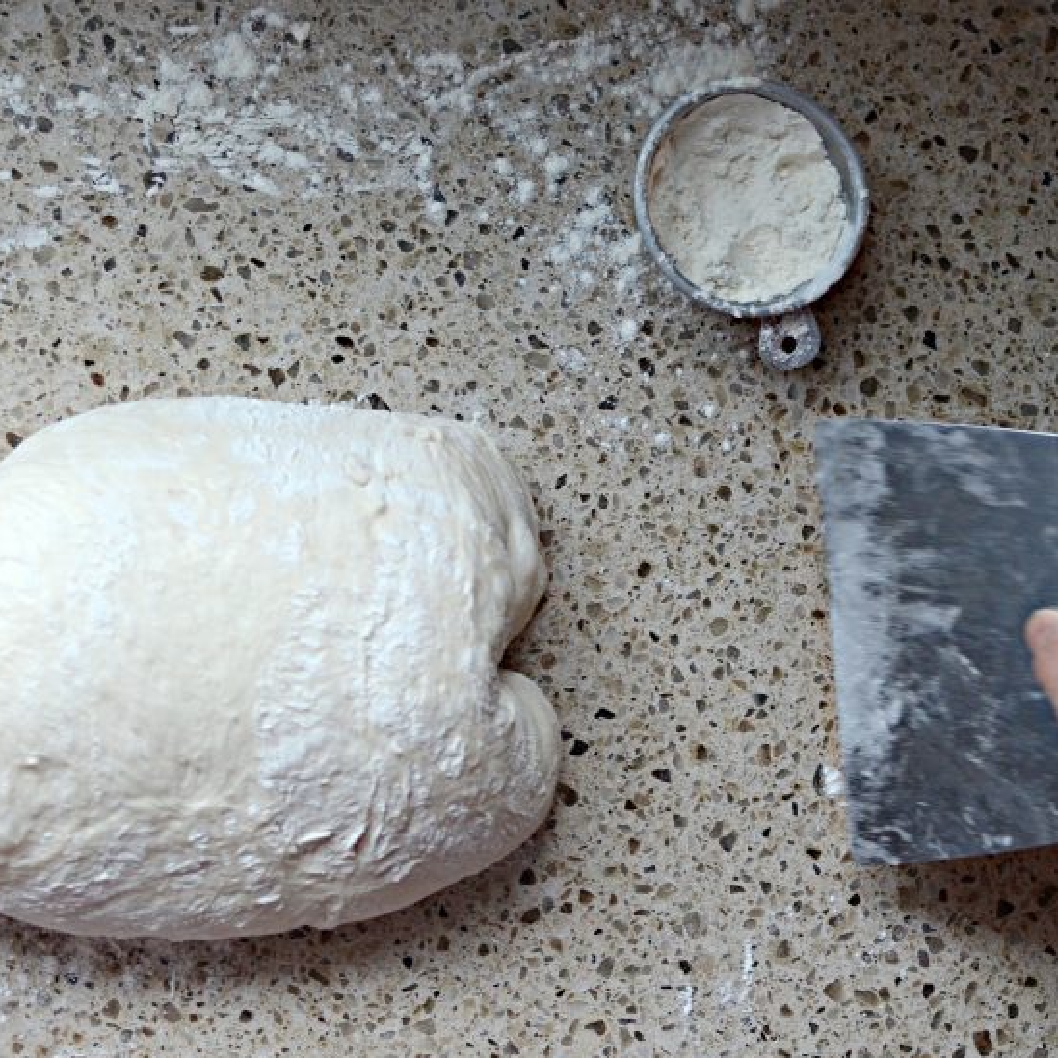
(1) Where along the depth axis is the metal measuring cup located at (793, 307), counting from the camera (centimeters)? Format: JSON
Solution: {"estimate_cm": 80}
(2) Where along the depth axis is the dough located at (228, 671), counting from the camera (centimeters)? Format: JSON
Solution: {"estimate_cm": 74}
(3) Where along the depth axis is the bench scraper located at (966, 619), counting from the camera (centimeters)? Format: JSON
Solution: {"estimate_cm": 77}
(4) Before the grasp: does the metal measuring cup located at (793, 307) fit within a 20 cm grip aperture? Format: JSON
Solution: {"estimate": true}
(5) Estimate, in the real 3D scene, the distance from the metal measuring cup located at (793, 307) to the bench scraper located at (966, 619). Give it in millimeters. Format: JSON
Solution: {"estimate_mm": 131}
